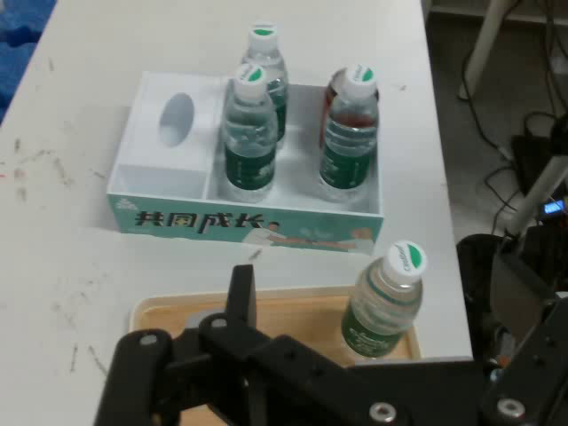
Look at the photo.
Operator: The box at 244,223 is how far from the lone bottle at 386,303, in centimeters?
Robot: 20.9 cm
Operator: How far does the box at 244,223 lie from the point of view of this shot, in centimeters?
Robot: 59.9 cm
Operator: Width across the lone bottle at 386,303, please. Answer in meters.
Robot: 0.057 m
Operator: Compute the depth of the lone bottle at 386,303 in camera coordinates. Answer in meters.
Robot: 0.448 m
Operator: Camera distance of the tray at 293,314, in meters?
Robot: 0.581 m
